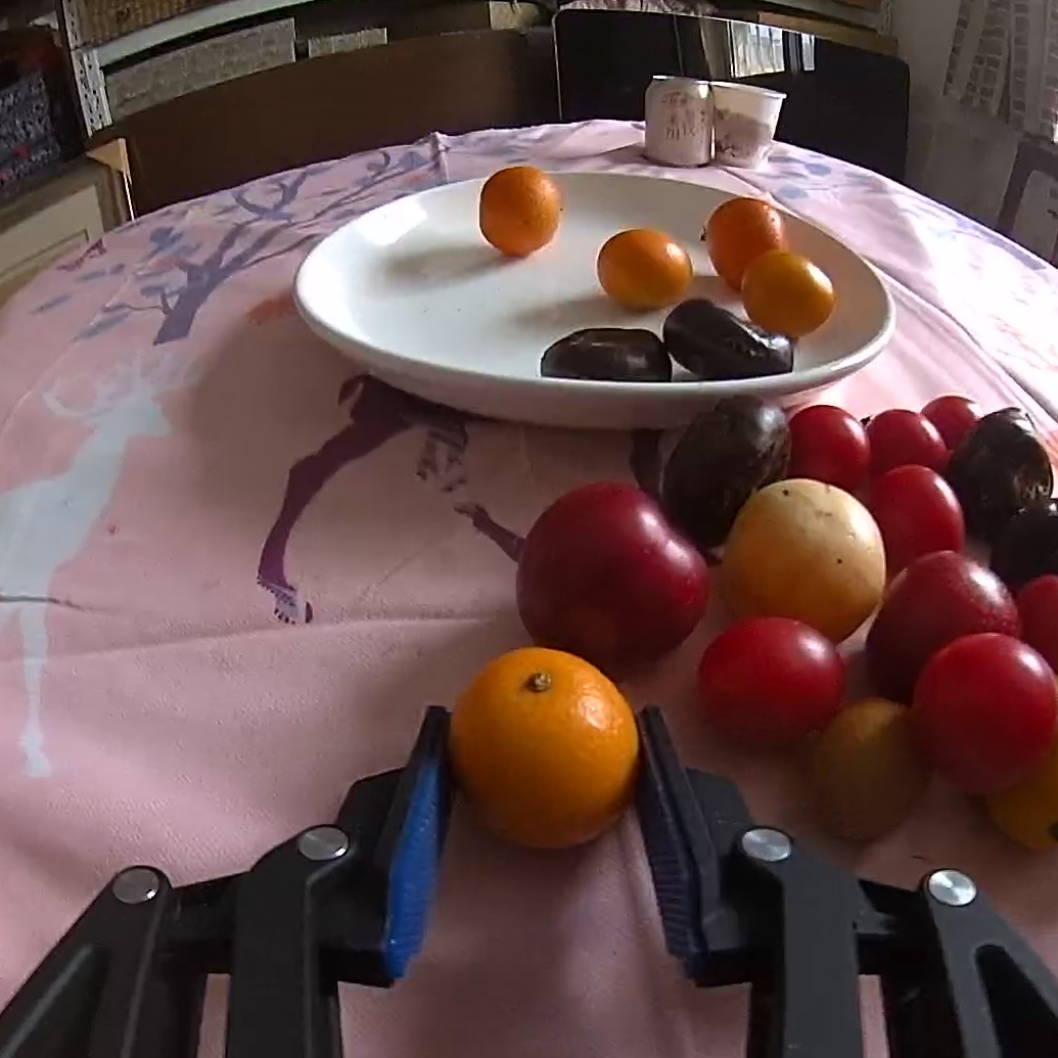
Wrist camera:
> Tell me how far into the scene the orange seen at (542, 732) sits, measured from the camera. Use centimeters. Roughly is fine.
Approximately 10 centimeters.
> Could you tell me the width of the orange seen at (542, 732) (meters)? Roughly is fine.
Approximately 0.03 meters.
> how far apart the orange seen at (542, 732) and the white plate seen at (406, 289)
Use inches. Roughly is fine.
Approximately 9 inches.
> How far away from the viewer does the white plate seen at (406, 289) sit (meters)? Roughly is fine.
Approximately 0.27 meters.
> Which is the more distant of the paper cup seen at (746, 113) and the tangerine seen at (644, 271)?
The paper cup.
